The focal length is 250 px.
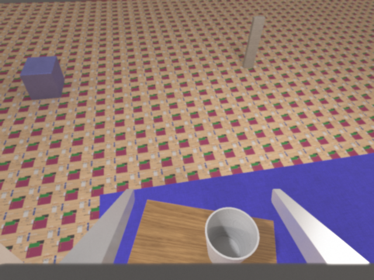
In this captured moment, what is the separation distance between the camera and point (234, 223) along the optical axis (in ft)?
1.56

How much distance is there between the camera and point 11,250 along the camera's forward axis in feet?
4.50

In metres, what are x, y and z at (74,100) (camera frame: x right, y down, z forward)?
(-1.016, -0.362, 2.297)

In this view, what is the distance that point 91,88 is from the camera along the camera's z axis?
242.6 cm

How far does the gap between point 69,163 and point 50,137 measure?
33.1 centimetres

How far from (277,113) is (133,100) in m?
1.31

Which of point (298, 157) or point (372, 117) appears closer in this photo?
point (298, 157)

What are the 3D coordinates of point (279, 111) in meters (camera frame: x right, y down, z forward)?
(0.840, -0.262, 2.305)

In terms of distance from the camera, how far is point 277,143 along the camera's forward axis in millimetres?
2019

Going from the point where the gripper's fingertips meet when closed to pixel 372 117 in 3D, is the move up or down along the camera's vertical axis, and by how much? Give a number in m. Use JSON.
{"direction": "up", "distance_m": 0.228}

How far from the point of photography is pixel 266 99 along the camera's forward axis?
7.967ft

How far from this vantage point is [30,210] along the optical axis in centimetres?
153.7

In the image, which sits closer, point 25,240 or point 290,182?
point 290,182

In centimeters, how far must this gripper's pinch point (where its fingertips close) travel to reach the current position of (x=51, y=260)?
152.9

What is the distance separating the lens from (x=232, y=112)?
7.417 ft

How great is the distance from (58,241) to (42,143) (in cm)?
82.4

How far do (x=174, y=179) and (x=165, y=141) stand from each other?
0.38 m

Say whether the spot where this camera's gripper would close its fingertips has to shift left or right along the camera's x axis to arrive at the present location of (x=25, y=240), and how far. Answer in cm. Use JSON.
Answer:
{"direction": "left", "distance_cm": 90.1}

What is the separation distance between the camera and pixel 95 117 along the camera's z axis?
2.14 metres

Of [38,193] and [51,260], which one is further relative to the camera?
[38,193]

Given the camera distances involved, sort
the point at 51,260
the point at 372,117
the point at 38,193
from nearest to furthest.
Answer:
1. the point at 51,260
2. the point at 38,193
3. the point at 372,117

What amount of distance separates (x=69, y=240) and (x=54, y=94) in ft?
4.58

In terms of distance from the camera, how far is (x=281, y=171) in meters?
0.63

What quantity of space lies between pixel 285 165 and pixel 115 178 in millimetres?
1212

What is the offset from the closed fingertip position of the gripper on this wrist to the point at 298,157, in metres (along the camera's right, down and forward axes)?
(0.833, 0.100, 1.783)

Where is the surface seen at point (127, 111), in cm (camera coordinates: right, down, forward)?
(-52.3, -25.2, 221.9)

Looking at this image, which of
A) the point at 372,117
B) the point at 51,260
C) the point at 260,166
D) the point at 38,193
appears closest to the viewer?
the point at 51,260
